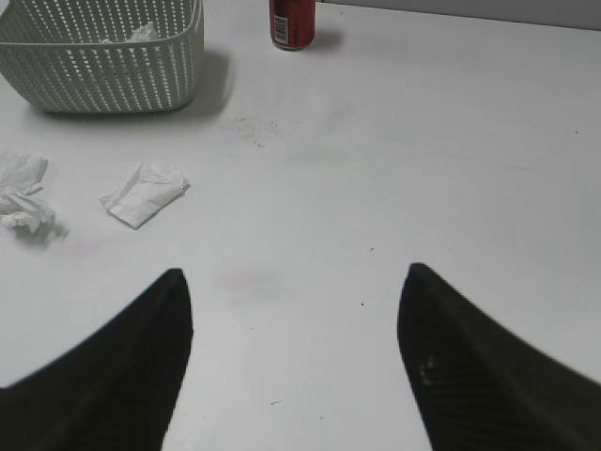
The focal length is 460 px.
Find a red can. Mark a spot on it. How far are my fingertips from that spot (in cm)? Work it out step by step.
Where the fingertips would meet: pixel (298, 305), depth ~ 12.1 cm
Red can: pixel (293, 16), depth ~ 53.1 cm
Forward = object depth - fingertip depth = 53.1 - 12.1 = 41.0 cm
Right of the fingertips ~ -0.9 cm
Down from the fingertips ~ -24.6 cm
Total distance = sqrt(forward**2 + right**2 + down**2) = sqrt(41.0**2 + (-0.9)**2 + (-24.6)**2) = 47.8 cm
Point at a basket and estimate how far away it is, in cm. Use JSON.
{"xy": [57, 63], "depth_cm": 42.1}
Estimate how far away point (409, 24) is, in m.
0.599
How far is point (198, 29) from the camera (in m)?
0.459
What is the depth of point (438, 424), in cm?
9.8
